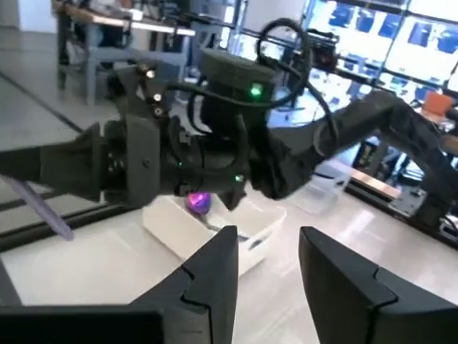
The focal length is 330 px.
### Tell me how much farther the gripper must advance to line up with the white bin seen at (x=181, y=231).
About 34.0 cm.

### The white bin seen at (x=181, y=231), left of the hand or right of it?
Left.

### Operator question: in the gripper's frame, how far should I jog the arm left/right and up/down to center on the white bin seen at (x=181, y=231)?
Left by 9.8 cm; down by 17.9 cm.

